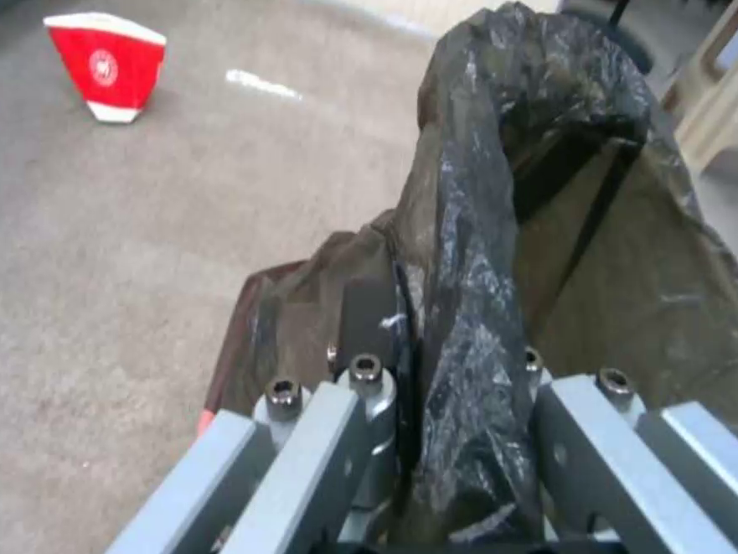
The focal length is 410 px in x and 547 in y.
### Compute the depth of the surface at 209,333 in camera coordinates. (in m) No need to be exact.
0.48

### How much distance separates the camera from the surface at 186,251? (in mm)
532

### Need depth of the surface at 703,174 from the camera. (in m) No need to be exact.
1.20

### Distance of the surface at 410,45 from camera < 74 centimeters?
No

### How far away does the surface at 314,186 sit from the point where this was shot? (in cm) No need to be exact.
68

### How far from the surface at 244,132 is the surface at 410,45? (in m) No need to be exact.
0.60

